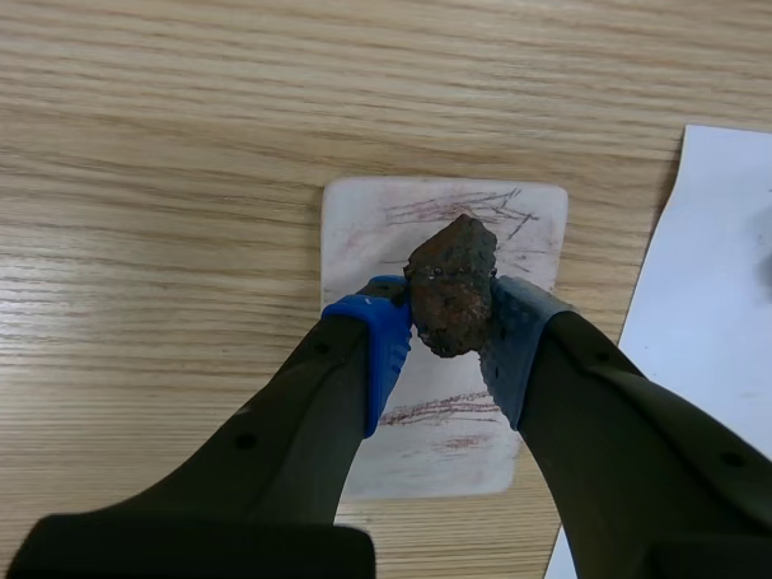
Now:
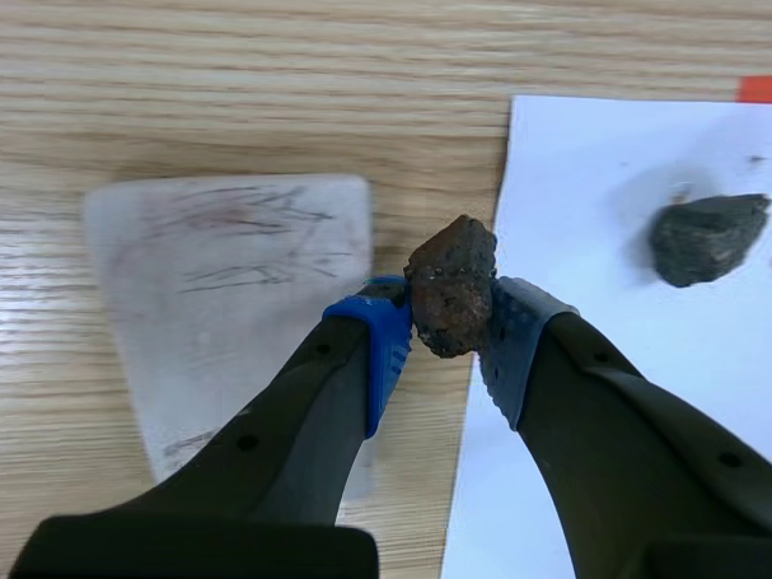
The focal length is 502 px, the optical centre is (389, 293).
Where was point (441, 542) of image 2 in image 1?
[550, 547]
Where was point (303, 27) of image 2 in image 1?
[527, 55]
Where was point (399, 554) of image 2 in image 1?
[509, 557]
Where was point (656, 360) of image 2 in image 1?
[771, 375]
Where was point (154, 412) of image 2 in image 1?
hidden
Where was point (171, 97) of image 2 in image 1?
[407, 106]
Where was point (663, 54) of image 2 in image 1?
out of view
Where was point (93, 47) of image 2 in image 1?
[354, 60]
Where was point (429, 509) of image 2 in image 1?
[545, 511]
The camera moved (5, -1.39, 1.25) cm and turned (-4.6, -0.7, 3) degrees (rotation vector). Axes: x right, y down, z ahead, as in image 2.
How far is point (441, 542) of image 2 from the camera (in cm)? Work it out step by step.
Same point in image 1: (550, 547)
Lens distortion: small
Corrected for the turn = (550, 547) rotated by (4.6, 0.7, -3) degrees = (563, 491)
Disparity in x = 563 - 441 = 122 px
Pixels from centre = 563 - 389 = 174 px
Depth = (focal length * move right - pixels from centre * move ahead) / disparity = (502 * 5 - 174 * 1.25) / 122 = (2510 - 217.5) / 122 = 2292.5 / 122 = 18.8 cm
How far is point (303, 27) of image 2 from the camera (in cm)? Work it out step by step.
Same point in image 1: (527, 55)
Lens distortion: small
Corrected for the turn = (527, 55) rotated by (4.6, 0.7, -3) degrees = (525, -5)
Disparity in x = 525 - 303 = 222 px
Pixels from centre = 525 - 389 = 136 px
Depth = (focal length * move right - pixels from centre * move ahead) / disparity = (502 * 5 - 136 * 1.25) / 222 = (2510 - 170) / 222 = 2340 / 222 = 10.5 cm
